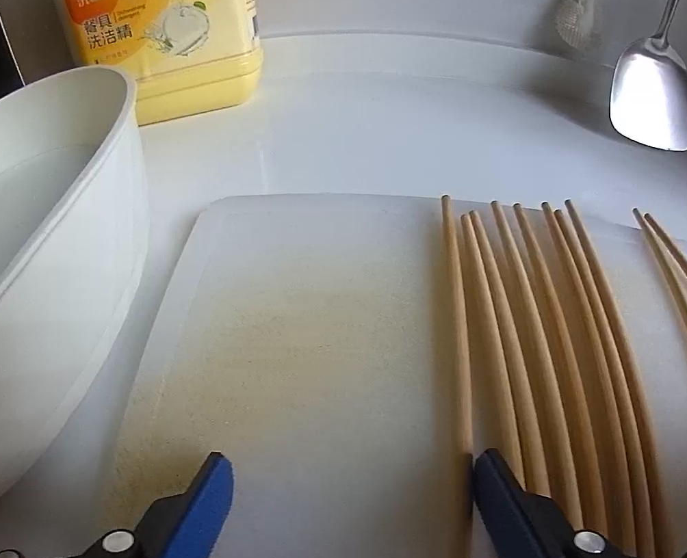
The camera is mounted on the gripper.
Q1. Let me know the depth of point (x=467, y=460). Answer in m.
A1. Depth: 0.115 metres.

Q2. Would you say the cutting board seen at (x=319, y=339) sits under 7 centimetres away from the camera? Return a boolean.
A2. false

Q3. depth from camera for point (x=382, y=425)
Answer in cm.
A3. 12.5 centimetres or so.

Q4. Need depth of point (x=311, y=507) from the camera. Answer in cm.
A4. The camera is 10.9 centimetres from point (x=311, y=507).

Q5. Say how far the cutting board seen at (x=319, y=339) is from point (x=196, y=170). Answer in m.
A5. Approximately 0.154 metres.

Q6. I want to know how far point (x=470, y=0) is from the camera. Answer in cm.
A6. Estimated at 29.3 centimetres.

